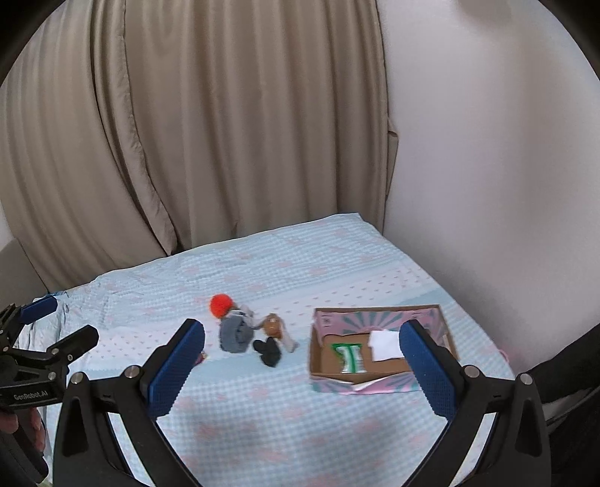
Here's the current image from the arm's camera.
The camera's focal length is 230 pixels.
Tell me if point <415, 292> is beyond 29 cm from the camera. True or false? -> True
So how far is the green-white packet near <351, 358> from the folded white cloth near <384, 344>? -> Roughly 10.7 cm
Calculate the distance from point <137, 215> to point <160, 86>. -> Roughly 55.7 cm
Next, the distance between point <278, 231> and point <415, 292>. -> Roughly 53.9 cm
